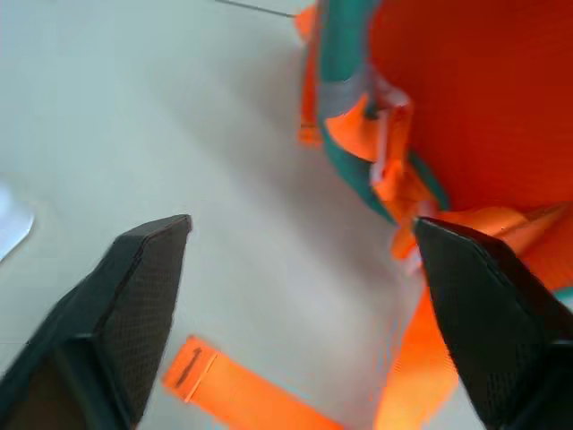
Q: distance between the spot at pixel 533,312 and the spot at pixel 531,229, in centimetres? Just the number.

10.1

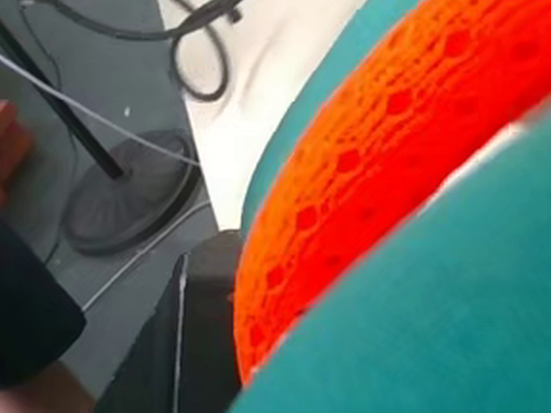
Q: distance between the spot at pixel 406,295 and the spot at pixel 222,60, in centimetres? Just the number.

47.1

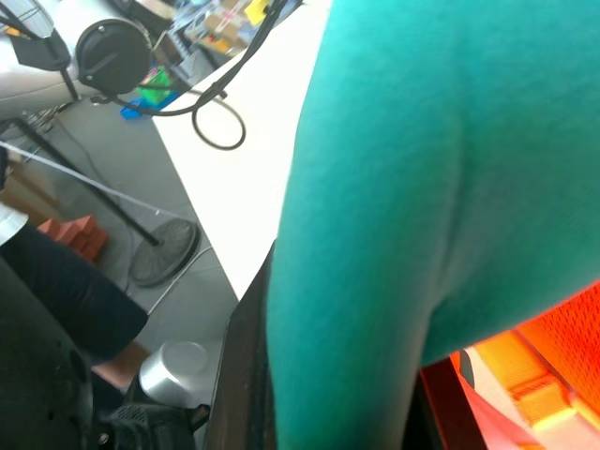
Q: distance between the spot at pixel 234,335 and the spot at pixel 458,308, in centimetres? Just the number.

4.1

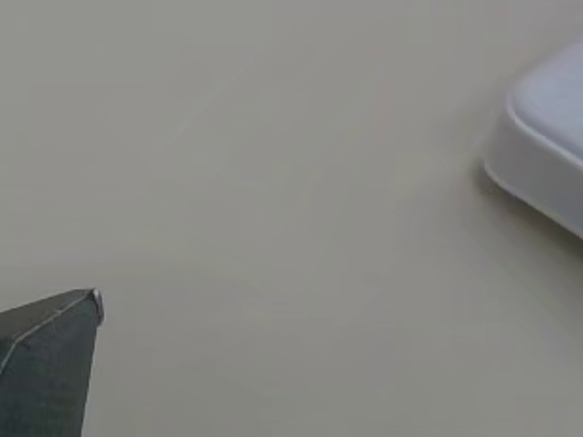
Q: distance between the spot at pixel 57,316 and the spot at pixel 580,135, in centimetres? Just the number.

16.7

